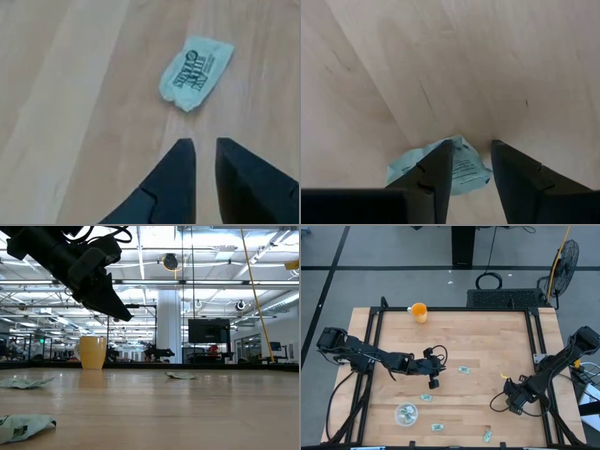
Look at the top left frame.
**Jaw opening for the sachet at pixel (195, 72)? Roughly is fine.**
~3 centimetres

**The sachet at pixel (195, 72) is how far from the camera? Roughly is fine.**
~24 centimetres

